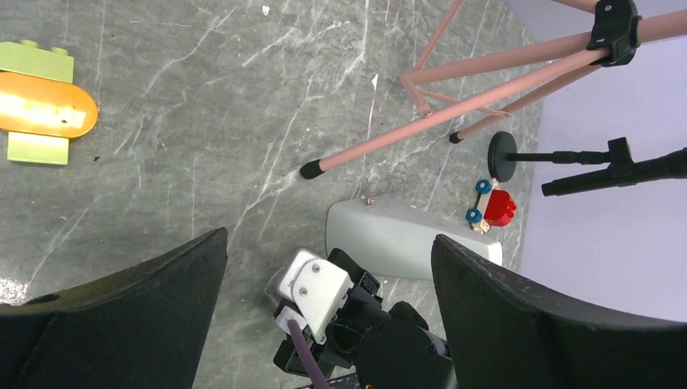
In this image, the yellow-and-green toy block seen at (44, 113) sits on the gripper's left.
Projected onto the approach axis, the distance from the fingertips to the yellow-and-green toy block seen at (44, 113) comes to 0.112 meters.
